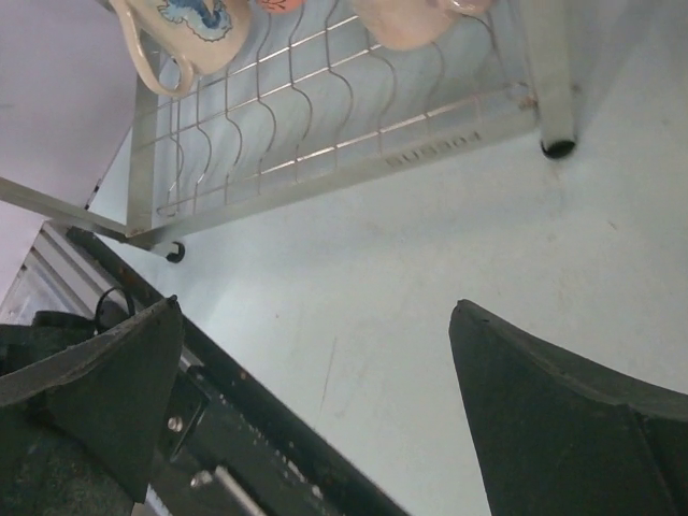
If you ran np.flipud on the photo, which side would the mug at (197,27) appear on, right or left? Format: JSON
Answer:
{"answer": "left"}
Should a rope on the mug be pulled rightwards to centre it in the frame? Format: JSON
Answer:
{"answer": "yes"}
